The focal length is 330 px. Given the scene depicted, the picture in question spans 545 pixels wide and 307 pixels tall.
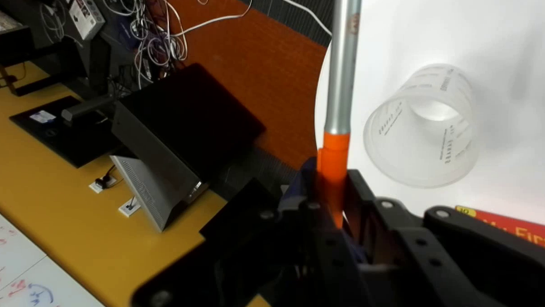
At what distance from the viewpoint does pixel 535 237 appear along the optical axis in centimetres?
37.0

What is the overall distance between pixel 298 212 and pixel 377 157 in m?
0.204

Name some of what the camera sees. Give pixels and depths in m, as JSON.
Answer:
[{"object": "marker", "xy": [341, 95], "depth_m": 0.145}]

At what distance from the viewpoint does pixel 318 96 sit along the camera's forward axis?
0.439 metres

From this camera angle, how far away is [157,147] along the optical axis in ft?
4.246

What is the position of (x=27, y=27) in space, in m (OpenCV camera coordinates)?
(-1.695, -0.869, 2.289)

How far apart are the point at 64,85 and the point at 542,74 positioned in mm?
2498

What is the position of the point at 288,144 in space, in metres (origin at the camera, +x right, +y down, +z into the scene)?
(0.077, -0.042, 1.571)

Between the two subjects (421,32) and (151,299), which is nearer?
(151,299)

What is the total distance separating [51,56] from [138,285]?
1.642m

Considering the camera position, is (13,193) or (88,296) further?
(13,193)

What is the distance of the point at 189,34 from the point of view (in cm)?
150.5

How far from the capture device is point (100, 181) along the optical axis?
178.6 centimetres

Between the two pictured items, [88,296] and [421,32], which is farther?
[88,296]

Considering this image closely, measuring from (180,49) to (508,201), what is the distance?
1494 millimetres

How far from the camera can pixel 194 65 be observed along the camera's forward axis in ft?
5.121

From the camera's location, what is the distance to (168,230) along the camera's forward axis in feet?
5.597

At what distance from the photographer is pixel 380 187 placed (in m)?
0.456
